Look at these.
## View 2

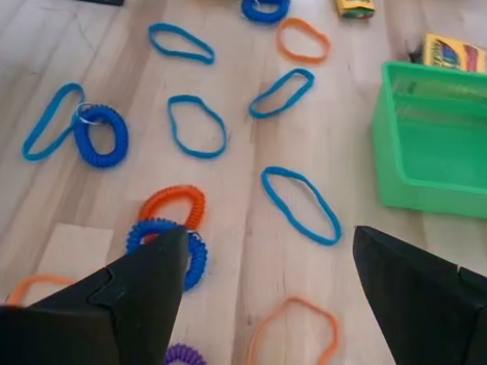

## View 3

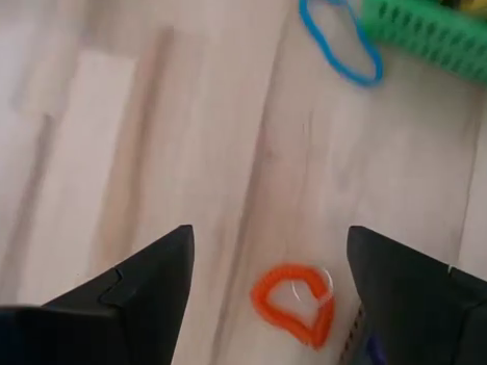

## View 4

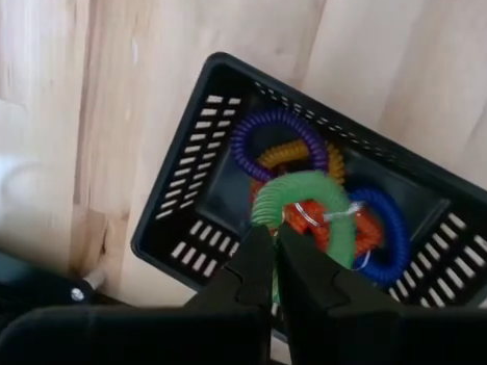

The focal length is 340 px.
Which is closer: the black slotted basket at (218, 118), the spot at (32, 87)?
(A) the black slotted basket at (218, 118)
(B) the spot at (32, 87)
(A) the black slotted basket at (218, 118)
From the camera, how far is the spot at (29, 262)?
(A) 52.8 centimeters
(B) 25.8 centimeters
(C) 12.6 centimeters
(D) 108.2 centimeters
(B) 25.8 centimeters
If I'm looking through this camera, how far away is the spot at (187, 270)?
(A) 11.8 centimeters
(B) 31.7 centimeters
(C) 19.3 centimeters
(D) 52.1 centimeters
(C) 19.3 centimeters
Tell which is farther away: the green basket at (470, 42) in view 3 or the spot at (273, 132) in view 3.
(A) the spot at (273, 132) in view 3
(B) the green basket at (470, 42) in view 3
(A) the spot at (273, 132) in view 3
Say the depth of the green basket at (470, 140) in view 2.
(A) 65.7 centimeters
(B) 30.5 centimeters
(B) 30.5 centimeters
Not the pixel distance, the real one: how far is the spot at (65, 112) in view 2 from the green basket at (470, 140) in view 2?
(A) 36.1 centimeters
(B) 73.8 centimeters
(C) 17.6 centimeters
(A) 36.1 centimeters
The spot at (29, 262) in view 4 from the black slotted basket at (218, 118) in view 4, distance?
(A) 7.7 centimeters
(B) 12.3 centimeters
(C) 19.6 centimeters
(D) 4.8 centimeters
(C) 19.6 centimeters
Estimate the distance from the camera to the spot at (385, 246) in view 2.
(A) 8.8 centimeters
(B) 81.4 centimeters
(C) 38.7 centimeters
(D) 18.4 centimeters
(A) 8.8 centimeters
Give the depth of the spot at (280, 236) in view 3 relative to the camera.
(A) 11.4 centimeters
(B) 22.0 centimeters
(B) 22.0 centimeters
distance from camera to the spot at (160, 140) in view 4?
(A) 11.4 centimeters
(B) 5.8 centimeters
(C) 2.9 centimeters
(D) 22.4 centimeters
(D) 22.4 centimeters
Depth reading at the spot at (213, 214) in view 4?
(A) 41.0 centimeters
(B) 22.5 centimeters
(B) 22.5 centimeters
